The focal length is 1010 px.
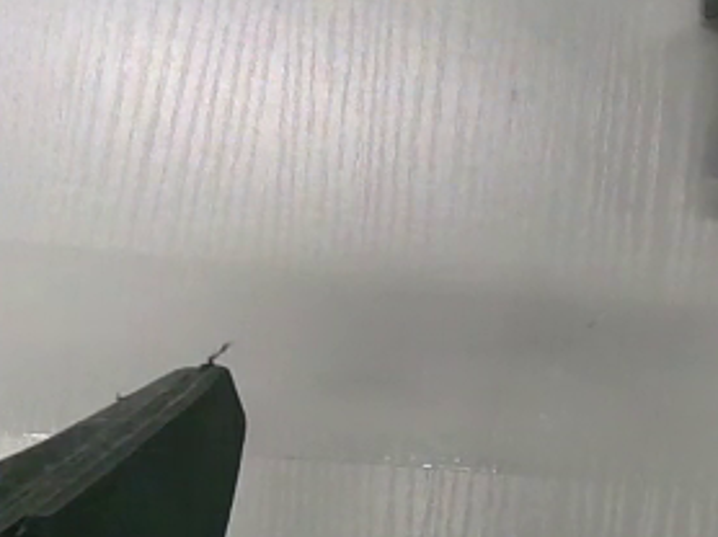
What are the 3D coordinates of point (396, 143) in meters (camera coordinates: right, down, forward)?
(0.010, -0.032, 0.261)

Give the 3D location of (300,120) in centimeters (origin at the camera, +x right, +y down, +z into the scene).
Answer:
(-1.4, -3.7, 26.0)

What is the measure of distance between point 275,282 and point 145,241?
0.03 metres

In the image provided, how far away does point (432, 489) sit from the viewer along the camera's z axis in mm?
265

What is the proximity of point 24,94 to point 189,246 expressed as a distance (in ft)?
0.18

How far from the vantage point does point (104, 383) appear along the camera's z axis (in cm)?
26.3

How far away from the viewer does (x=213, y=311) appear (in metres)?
0.26

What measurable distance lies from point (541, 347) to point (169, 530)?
0.16 meters

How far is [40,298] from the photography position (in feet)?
0.86

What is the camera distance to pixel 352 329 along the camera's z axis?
0.26 meters

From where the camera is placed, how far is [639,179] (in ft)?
0.86

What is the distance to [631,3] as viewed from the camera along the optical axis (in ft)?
0.85

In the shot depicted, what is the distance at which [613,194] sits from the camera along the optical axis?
0.858ft

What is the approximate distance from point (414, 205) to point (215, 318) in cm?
5.8

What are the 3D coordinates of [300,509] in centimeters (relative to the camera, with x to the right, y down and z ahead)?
(-1.4, 6.2, 26.5)

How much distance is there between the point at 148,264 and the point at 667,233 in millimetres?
134

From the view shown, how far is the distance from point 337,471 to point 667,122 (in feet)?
0.41

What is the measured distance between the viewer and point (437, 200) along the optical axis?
261 mm
